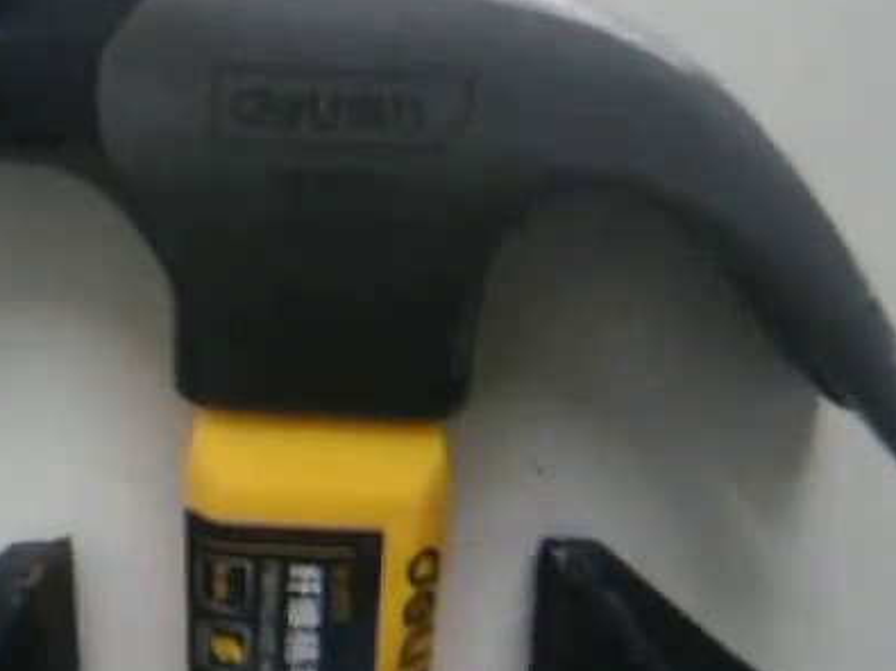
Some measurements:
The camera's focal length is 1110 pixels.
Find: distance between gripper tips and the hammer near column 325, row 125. approx. 57 mm
